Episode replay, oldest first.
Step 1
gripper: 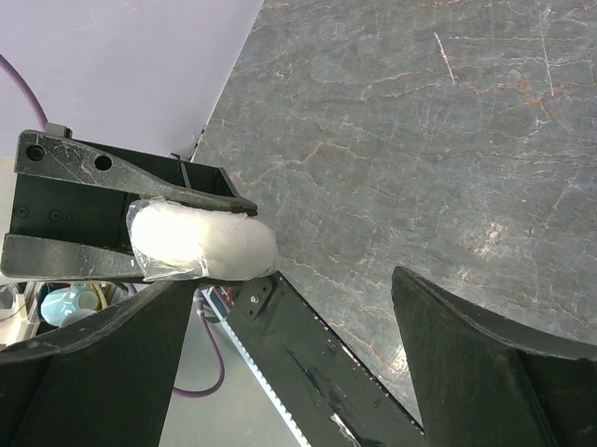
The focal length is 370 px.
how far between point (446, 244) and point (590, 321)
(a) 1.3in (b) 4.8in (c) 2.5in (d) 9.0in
b
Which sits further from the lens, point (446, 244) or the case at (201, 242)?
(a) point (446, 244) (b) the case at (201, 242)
a
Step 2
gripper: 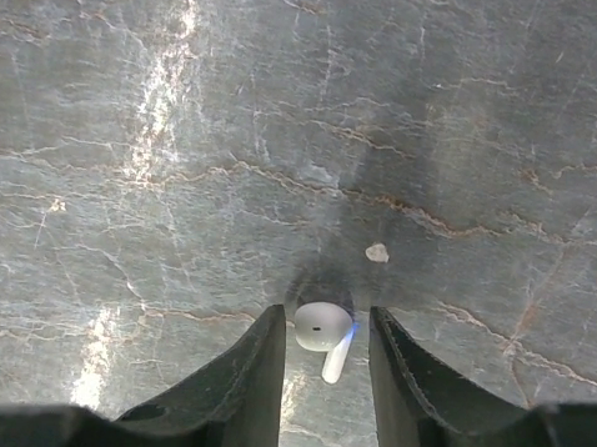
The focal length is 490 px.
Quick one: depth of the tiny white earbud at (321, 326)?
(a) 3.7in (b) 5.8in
b
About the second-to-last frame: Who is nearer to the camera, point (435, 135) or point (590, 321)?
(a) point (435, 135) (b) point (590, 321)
b
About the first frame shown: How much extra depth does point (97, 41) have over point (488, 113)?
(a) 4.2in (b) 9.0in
b
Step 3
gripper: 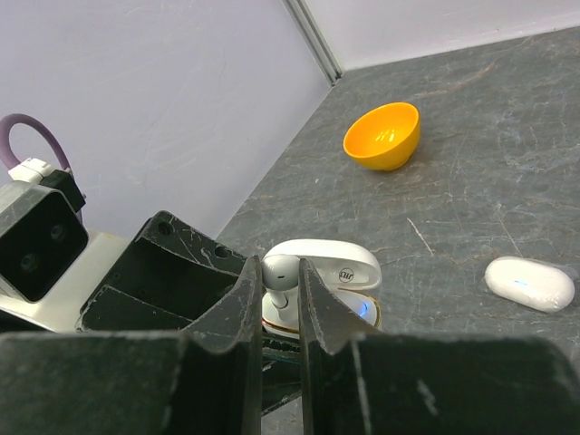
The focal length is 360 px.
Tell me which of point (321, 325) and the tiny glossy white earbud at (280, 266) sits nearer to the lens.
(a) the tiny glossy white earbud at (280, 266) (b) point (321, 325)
b
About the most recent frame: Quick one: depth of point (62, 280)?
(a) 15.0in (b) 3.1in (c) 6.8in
c
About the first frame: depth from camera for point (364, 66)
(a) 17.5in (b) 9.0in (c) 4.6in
a
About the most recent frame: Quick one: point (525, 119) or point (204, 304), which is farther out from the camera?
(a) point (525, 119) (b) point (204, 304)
a
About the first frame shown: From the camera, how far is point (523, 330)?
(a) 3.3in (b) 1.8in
a
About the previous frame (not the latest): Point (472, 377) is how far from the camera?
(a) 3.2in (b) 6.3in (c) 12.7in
b
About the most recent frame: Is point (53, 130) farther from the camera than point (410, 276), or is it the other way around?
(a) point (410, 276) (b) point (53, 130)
b
